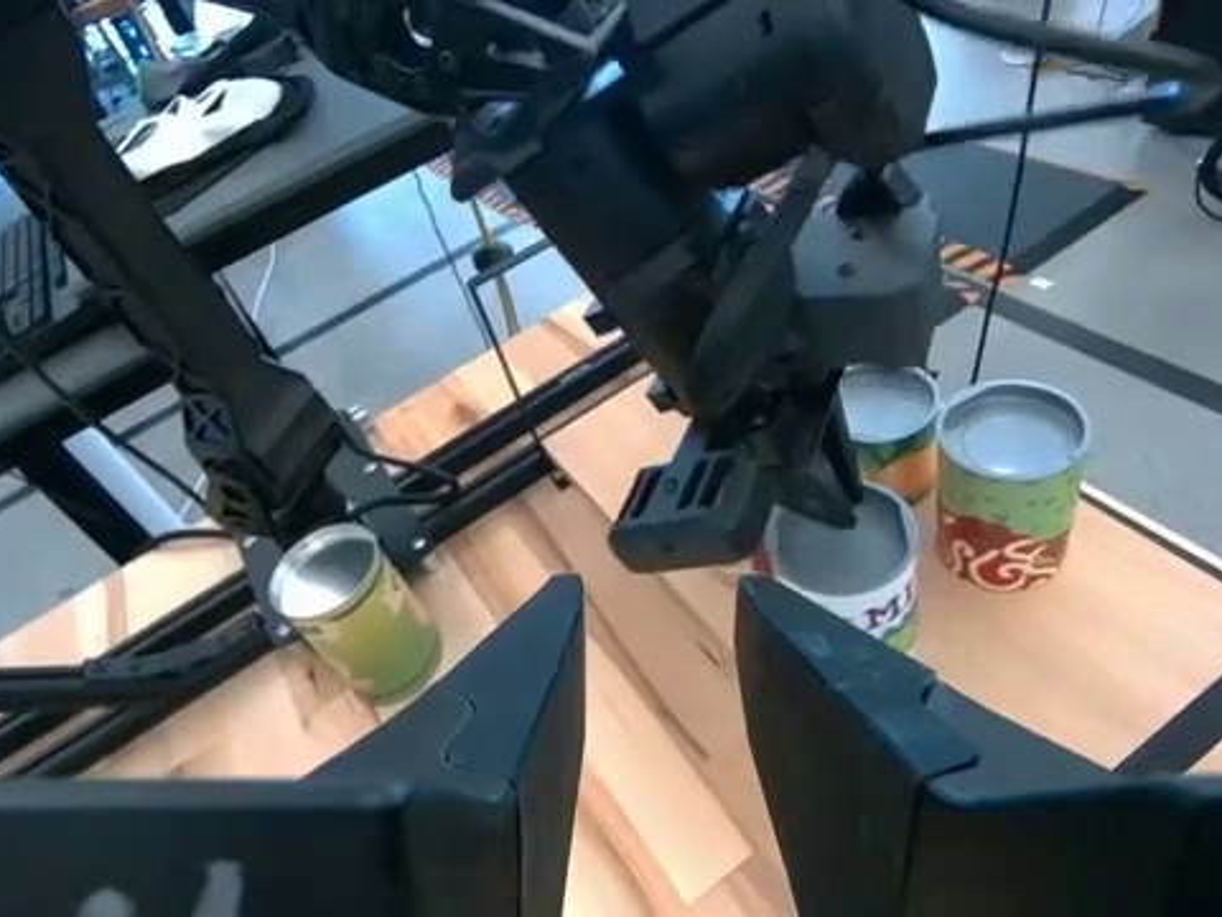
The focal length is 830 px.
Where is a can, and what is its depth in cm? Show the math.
Location: (1014, 429)
Edges: (1013, 380), (1013, 589)
Apparent span = 589 − 380 = 209 px
Physical span ≈ 10.2 cm
Distance = focal length × physical span ÷ apparent span = 830 × 10.2 ÷ 209 = 40.5 cm
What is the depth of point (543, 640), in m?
0.084
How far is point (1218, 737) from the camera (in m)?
0.219
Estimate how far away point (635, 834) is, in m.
0.424
